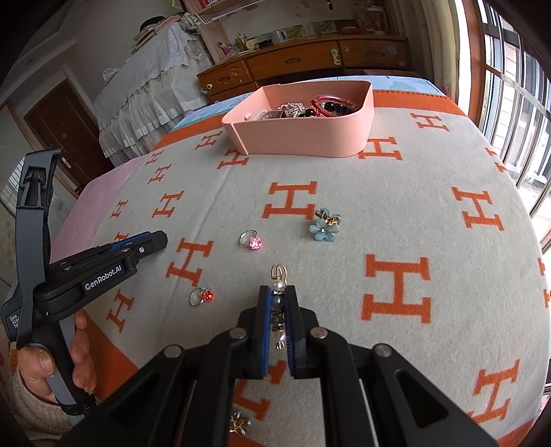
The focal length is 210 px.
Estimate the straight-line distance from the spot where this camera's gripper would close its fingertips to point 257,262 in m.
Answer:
0.037

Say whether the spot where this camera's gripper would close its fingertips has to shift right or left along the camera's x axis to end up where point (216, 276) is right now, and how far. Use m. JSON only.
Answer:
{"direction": "left", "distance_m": 0.049}

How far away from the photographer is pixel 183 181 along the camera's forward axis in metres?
0.271

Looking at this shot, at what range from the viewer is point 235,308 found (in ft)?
0.467

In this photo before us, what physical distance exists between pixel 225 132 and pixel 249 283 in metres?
0.278

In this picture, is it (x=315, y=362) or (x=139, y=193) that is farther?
(x=139, y=193)

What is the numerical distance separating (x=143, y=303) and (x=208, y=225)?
10.5 cm

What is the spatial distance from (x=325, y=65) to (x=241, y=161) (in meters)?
0.950

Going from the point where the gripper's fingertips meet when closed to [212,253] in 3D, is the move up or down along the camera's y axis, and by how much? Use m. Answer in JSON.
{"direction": "up", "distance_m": 0.022}

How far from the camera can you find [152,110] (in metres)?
1.112

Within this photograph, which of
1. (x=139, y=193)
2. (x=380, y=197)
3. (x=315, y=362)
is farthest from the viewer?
(x=139, y=193)

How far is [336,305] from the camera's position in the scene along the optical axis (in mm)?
122

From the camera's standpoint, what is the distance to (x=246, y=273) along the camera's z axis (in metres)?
0.155

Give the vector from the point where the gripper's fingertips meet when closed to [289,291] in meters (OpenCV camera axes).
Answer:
(0.006, -0.009, -0.025)

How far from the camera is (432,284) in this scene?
10.6 cm

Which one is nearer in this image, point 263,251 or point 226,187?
point 263,251

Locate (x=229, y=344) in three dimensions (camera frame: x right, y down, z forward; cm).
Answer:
(-1.6, 3.8, 6.5)

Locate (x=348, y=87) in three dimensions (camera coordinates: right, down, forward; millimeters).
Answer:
(98, -202, 218)

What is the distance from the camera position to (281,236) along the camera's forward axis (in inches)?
6.47

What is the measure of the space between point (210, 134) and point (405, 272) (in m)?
0.365

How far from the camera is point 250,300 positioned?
0.470ft

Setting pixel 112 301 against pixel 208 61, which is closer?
pixel 112 301

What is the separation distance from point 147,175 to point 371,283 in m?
0.413

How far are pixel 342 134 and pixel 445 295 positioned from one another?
0.518 ft

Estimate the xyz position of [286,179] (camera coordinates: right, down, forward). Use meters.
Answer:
(0.010, -0.056, 0.200)

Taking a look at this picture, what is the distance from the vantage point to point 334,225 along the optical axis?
0.460 feet

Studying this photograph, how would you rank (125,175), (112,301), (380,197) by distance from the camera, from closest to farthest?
1. (380,197)
2. (112,301)
3. (125,175)
